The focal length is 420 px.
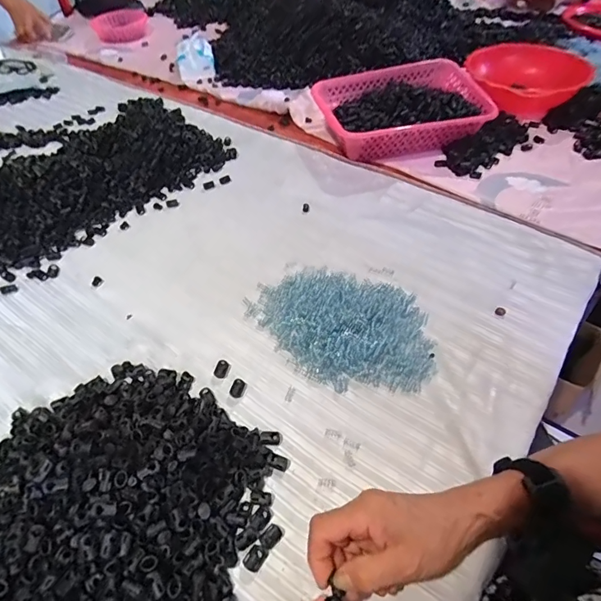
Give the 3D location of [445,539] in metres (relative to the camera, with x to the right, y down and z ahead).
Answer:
(0.104, 0.171, 0.301)

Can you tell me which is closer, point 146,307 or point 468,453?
point 468,453

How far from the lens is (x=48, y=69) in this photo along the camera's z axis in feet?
3.544

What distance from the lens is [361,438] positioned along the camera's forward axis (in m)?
0.441

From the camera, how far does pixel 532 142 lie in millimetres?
841

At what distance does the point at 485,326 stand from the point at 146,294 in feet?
1.483

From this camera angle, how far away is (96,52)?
113.7 centimetres

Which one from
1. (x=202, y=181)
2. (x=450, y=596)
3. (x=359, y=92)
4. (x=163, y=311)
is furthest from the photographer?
(x=359, y=92)

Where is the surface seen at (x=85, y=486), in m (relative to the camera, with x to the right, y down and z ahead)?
(-0.192, 0.166, 0.375)

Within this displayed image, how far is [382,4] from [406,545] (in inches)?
49.58

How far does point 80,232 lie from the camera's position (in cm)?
65.8

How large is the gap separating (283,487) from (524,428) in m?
0.261

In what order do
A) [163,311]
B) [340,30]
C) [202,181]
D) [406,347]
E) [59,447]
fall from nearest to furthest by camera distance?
[59,447], [406,347], [163,311], [202,181], [340,30]

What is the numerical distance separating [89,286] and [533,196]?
73.1 cm

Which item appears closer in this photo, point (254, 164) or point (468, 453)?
point (468, 453)

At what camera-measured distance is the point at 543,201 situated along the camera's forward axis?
28.26 inches

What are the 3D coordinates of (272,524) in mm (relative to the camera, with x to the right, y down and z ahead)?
(-26, 204, 382)

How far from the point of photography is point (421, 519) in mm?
307

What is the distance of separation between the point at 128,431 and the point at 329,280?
30.6 cm

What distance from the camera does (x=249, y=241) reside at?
25.56 inches

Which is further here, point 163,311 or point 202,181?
point 202,181

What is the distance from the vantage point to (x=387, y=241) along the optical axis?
2.078 ft

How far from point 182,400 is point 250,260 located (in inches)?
9.49
